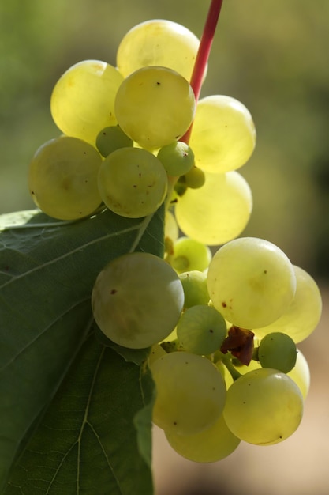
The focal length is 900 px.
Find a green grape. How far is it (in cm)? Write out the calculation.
Position in the image: (137, 300)
Opposite edges: (125, 346), (149, 254)
Size in the image = sqrt((149 - 125)**2 + (346 - 254)**2) = 95 px
True size ~ 1.7 cm
Depth = focal length * true size / size in the image = 900 * 1.7 / 95 = 16.1 cm
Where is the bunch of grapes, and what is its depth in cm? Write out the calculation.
Position in the image: (187, 289)
Opposite edges: (121, 42), (256, 443)
Size in the image = sqrt((256 - 121)**2 + (443 - 42)**2) = 423 px
True size ~ 8.0 cm
Depth = focal length * true size / size in the image = 900 * 8.0 / 423 = 17.0 cm
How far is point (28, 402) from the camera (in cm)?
16.2
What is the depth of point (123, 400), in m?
0.161
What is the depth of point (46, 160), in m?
0.175
